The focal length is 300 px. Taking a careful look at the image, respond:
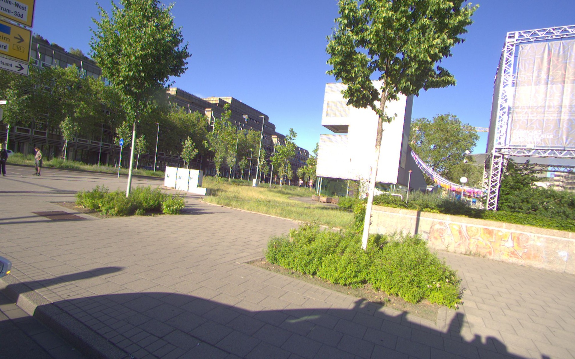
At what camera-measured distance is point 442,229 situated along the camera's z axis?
800cm

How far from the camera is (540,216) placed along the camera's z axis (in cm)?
1201

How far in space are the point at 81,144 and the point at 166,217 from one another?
68.3 m

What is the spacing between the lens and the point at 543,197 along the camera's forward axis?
1253 cm

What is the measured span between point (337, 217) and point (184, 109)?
224 ft

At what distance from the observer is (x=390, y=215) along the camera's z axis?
8.68 meters

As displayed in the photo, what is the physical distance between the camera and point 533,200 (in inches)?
489

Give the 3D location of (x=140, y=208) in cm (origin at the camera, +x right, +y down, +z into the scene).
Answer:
(-415, 56, 826)

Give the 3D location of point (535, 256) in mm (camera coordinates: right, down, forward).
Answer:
(5869, 1590, 7029)

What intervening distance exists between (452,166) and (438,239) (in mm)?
71472

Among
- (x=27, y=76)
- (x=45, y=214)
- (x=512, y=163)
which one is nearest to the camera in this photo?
(x=45, y=214)

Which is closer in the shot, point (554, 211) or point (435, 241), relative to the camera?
point (435, 241)

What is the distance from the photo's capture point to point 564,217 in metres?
12.0

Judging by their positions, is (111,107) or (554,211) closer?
(554,211)

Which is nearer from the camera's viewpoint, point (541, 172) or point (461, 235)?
point (461, 235)

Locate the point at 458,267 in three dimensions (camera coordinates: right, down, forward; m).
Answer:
(3.54, 1.61, 6.17)

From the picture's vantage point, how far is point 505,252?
7.32 metres

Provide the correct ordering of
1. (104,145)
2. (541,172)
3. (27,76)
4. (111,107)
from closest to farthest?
(27,76) → (541,172) → (111,107) → (104,145)

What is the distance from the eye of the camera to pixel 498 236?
7400 millimetres

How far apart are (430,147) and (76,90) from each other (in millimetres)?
82313

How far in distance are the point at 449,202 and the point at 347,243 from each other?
11.0 metres

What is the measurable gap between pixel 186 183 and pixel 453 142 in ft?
204

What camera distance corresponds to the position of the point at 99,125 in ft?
191
